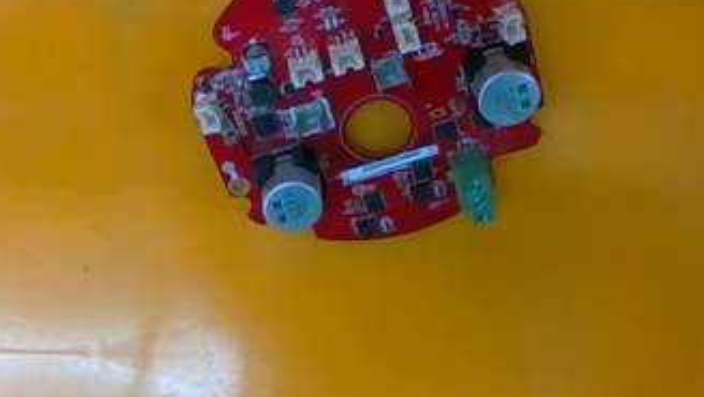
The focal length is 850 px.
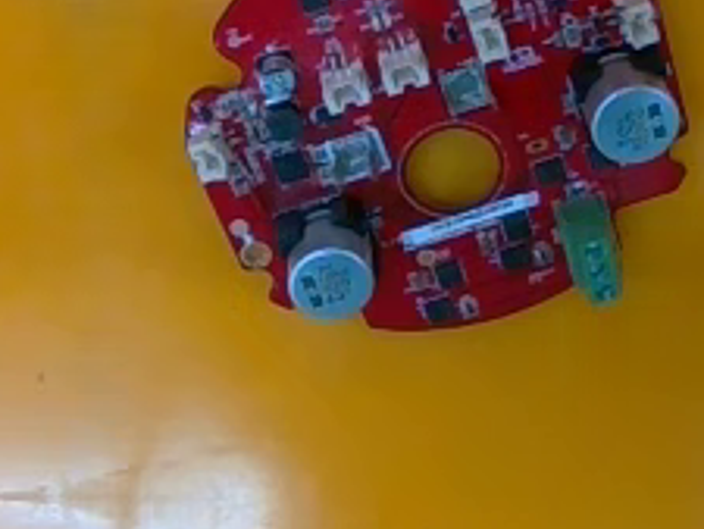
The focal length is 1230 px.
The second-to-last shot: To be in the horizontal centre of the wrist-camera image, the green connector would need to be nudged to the left.
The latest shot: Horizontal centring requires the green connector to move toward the left.
